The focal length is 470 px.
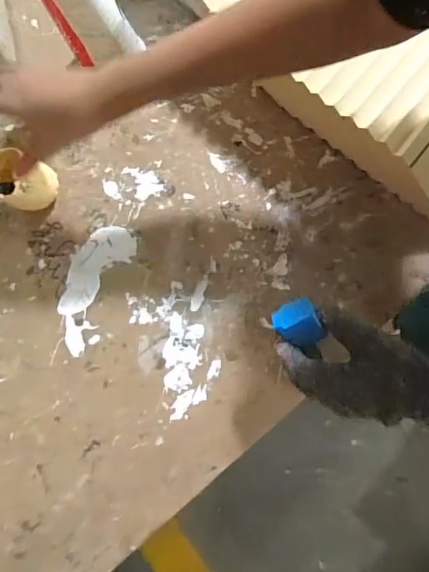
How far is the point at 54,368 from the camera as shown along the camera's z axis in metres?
0.589

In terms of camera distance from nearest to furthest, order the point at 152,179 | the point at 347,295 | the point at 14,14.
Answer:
1. the point at 347,295
2. the point at 152,179
3. the point at 14,14

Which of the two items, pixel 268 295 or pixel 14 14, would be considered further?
pixel 14 14

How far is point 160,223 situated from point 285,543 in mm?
1023

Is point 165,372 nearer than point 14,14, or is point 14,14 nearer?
point 165,372

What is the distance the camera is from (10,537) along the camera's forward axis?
1.884 feet

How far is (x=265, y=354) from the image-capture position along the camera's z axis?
0.553 meters

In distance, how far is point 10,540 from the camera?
1.882 ft

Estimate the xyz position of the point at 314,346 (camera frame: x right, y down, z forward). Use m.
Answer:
(0.098, 0.055, 0.455)

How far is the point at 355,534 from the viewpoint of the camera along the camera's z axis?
4.259 feet

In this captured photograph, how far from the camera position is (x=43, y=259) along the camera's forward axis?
0.609 m

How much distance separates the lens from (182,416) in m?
0.558

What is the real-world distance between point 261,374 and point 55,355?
0.761ft

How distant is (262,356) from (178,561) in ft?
3.469

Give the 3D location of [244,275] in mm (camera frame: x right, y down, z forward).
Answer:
(39, -16, 563)

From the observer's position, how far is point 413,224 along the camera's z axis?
53.3 cm

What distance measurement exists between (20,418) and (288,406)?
290 millimetres

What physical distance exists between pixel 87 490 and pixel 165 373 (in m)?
0.136

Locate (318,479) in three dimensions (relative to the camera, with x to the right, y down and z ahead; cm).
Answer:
(28.0, 48.4, 129.9)

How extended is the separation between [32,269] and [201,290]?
20.4 cm

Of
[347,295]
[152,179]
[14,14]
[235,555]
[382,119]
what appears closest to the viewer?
[382,119]

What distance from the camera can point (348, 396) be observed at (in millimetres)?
426

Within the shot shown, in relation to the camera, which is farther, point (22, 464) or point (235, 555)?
point (235, 555)
